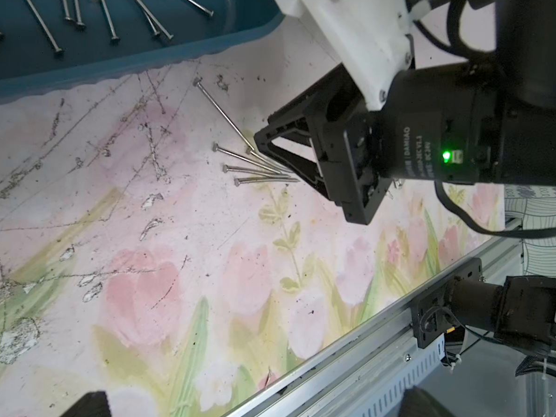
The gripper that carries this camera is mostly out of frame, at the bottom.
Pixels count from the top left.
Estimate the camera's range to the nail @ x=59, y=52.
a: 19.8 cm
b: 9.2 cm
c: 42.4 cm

a

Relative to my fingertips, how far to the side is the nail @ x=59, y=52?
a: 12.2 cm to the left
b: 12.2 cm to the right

a

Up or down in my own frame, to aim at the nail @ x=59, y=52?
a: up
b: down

a

